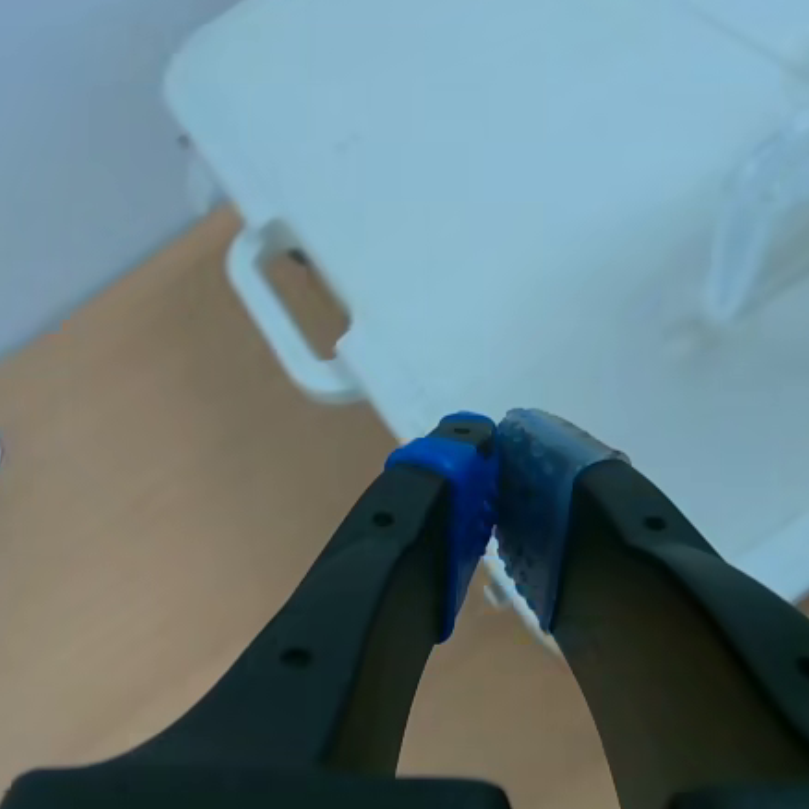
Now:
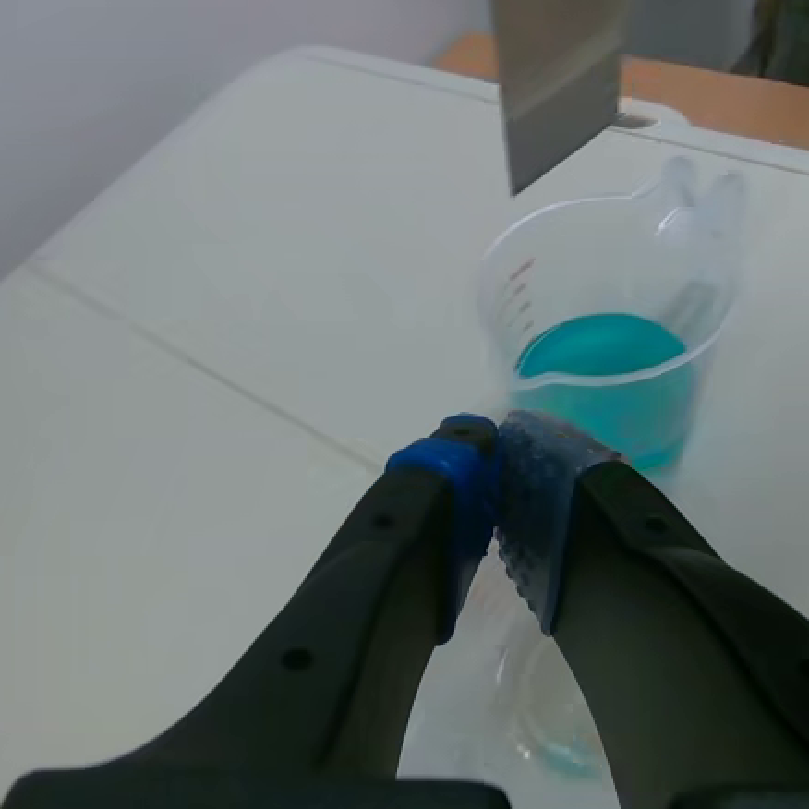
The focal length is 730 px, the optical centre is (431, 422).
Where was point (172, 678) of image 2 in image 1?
[539, 184]
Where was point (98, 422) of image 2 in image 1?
[489, 10]
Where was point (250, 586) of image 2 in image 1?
[613, 135]
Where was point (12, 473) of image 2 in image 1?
[411, 38]
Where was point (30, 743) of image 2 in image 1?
[421, 207]
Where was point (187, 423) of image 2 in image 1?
[569, 19]
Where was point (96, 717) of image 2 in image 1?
[475, 199]
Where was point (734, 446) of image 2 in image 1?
out of view
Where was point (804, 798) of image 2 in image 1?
on the gripper
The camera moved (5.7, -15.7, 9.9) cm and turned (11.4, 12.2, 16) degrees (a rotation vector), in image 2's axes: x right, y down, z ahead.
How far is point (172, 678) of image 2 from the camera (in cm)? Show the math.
Same point in image 1: (539, 184)
Lens distortion: small
Corrected for the turn = (539, 184) rotated by (-11.4, -12.2, -16) degrees = (336, 337)
Shift in y = 337 - 678 = -341 px
Pixels from centre = 337 - 422 = -85 px
Depth = (focal length · move down - pixels from centre · move ahead) / shift = (730 · (-15.7) - (-85) · 9.9) / (-341) = (-11461 - (-841.5)) / (-341) = -10619.5 / (-341) = 31.1 cm
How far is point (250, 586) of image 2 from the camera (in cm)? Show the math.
Same point in image 1: (613, 135)
Lens distortion: small
Corrected for the turn = (613, 135) rotated by (-11.4, -12.2, -16) degrees = (390, 280)
Shift in y = 280 - 586 = -306 px
Pixels from centre = 280 - 422 = -142 px
Depth = (focal length · move down - pixels from centre · move ahead) / shift = (730 · (-15.7) - (-142) · 9.9) / (-306) = (-11461 - (-1405.8)) / (-306) = -10055.2 / (-306) = 32.9 cm
